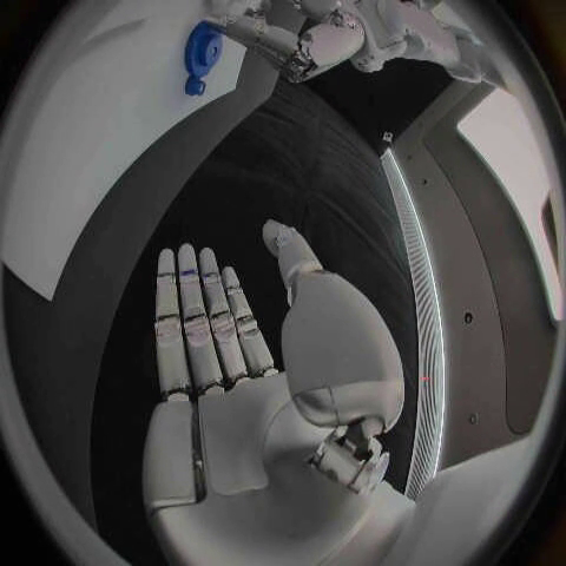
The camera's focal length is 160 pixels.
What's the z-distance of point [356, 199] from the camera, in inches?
50.1 in
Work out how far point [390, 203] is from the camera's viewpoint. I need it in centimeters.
183.2 cm
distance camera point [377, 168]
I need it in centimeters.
207.1 cm
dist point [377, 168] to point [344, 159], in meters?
1.215 m
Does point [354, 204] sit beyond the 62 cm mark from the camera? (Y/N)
Y
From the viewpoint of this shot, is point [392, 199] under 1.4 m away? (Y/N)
N
